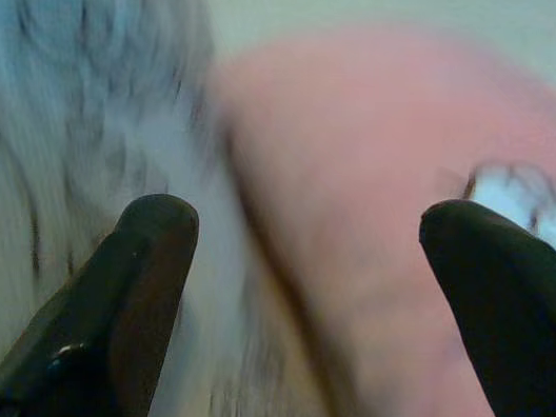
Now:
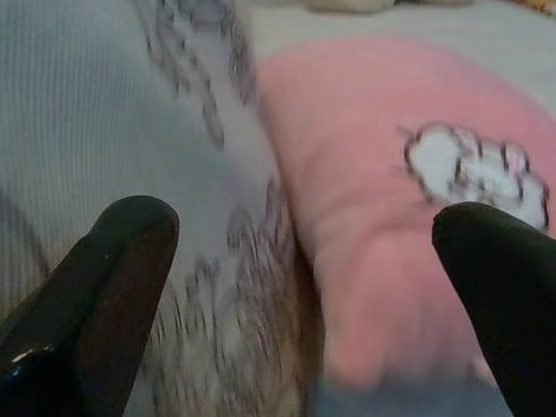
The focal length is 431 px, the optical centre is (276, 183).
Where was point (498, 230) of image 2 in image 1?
on the gripper
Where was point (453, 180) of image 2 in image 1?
hidden
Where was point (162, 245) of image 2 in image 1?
on the gripper
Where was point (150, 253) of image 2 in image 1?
on the gripper
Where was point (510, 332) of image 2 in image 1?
on the gripper
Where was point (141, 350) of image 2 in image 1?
on the gripper
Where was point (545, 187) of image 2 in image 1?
out of view
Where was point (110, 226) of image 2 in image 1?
on the gripper
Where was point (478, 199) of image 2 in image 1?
out of view
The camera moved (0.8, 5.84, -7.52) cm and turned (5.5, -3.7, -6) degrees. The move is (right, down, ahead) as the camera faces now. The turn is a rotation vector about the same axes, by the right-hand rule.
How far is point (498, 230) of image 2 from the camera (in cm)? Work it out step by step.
In image 1: it moves with the camera, so can't triangulate
Depth by eye ~ 8.4 cm
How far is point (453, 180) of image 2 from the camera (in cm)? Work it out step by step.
In image 1: hidden, so can't triangulate
Depth by eye ~ 22.8 cm
